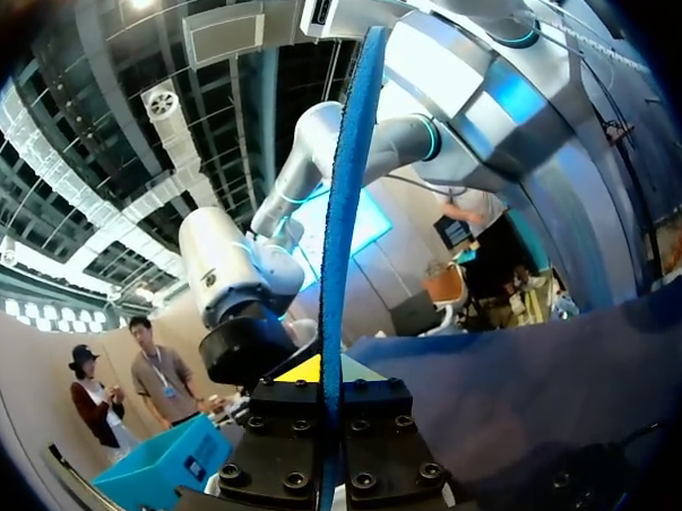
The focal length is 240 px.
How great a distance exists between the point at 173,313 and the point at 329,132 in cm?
265.1

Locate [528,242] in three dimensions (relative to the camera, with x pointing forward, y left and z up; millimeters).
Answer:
(1751, -1780, 142)

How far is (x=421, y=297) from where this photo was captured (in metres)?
1.49

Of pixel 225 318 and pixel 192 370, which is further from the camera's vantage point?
pixel 192 370

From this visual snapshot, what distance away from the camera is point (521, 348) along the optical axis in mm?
263

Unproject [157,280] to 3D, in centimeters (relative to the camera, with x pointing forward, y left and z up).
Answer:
(511.4, 499.4, -64.9)

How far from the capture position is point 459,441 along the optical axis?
190 mm

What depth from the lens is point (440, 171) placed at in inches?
21.64

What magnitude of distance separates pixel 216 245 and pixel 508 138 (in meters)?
0.50

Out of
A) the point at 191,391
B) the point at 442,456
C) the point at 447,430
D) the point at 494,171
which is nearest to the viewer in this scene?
the point at 442,456

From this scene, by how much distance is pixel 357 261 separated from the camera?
7.268 ft

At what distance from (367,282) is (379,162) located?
1.84 m

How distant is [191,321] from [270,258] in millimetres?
2398

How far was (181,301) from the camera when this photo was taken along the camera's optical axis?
2.17 meters

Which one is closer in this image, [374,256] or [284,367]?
[284,367]

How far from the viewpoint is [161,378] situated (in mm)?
1238

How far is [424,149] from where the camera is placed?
0.50 m

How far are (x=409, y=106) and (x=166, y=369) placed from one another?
2104 millimetres

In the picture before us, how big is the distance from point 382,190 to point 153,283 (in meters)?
6.27

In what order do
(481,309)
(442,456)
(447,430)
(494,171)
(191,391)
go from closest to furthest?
(442,456)
(447,430)
(494,171)
(191,391)
(481,309)

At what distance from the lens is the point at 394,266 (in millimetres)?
2216

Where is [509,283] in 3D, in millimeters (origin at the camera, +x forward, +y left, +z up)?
(1970, -1705, -260)

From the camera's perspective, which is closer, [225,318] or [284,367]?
[284,367]
